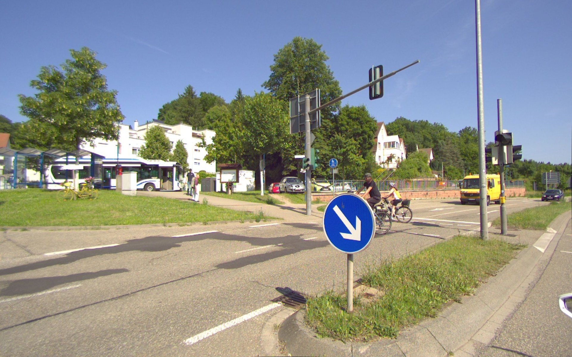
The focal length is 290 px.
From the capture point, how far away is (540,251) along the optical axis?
6872mm

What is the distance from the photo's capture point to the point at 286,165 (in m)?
44.3

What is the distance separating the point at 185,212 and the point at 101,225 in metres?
3.28

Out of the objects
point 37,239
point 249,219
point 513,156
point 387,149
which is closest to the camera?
point 37,239

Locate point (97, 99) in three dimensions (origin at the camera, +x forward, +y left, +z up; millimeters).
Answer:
(17317, 11243, 4620)

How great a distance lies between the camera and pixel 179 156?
49.9 m

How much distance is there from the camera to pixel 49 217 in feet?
36.7

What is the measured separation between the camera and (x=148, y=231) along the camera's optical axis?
9417 millimetres

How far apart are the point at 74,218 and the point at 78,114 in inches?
347

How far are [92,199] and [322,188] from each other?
16.2 meters

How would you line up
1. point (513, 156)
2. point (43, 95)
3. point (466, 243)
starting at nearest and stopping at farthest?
point (466, 243), point (513, 156), point (43, 95)

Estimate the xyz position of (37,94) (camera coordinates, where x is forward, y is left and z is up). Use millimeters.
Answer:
(16056, 13693, 4528)

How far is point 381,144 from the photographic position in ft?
185

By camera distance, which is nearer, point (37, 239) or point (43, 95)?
point (37, 239)

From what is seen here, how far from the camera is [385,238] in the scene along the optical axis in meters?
8.46

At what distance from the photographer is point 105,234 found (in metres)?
8.79

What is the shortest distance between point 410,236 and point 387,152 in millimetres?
49867

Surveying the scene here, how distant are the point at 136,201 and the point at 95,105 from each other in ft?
22.2

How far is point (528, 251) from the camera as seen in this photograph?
6.56 metres

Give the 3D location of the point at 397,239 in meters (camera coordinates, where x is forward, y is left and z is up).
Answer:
(8.24, -3.08, -1.58)

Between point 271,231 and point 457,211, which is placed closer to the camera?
point 271,231

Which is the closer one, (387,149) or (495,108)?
(495,108)

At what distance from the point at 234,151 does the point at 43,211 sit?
53.4 feet
